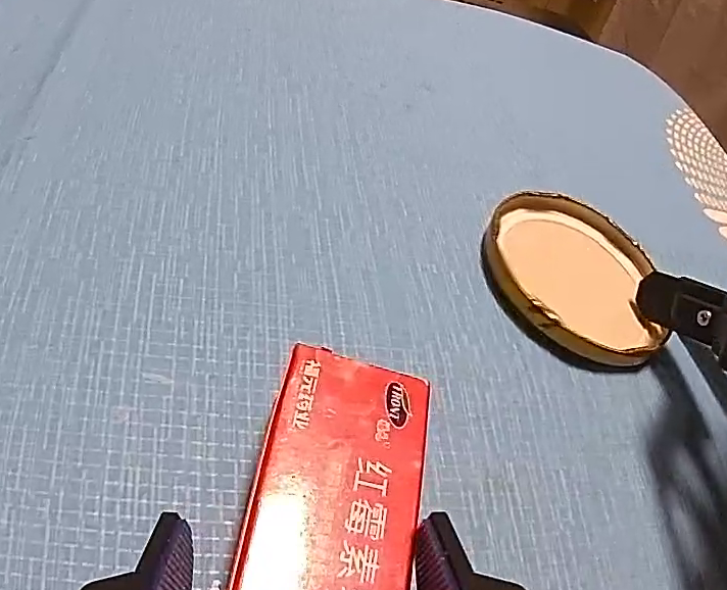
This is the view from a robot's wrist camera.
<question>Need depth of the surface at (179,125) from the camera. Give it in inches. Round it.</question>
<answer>9 inches</answer>
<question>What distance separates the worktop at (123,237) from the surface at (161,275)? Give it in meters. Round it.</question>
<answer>0.02 meters</answer>
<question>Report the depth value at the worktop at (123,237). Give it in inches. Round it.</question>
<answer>7 inches</answer>
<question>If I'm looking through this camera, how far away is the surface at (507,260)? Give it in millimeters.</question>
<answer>209 millimeters</answer>
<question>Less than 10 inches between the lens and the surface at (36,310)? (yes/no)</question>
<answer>yes</answer>
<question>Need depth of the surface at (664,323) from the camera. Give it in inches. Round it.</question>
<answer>8 inches</answer>
